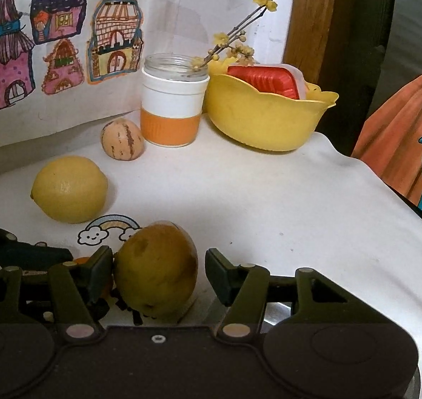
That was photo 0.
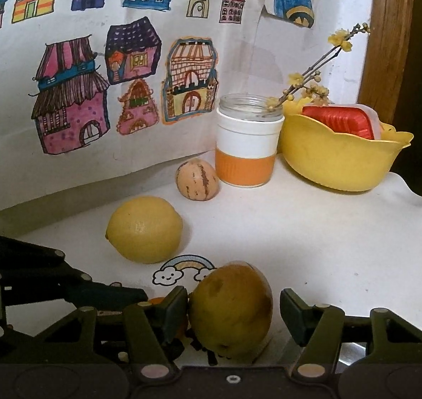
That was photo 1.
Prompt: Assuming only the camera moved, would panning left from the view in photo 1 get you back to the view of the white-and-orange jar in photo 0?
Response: no

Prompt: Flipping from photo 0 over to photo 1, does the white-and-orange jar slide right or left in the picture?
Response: right

